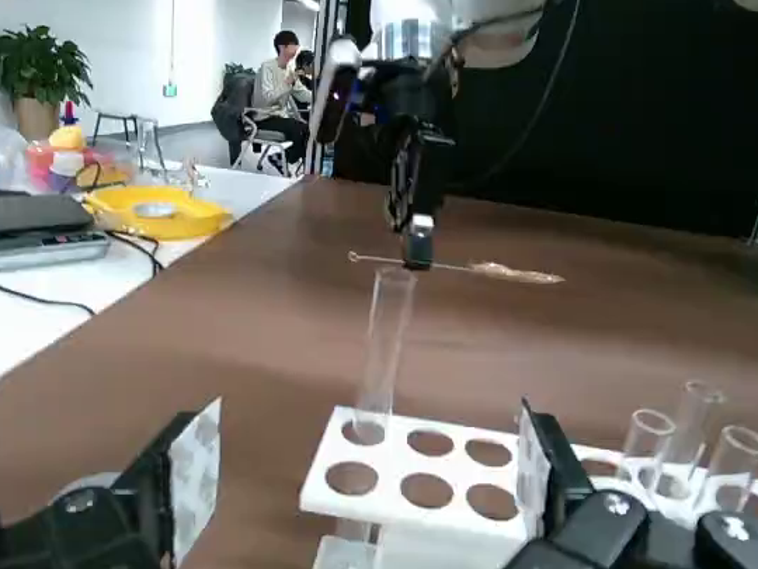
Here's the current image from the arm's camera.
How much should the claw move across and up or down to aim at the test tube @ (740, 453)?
Right: 136 mm, down: 34 mm
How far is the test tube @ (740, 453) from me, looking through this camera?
Approx. 203 mm
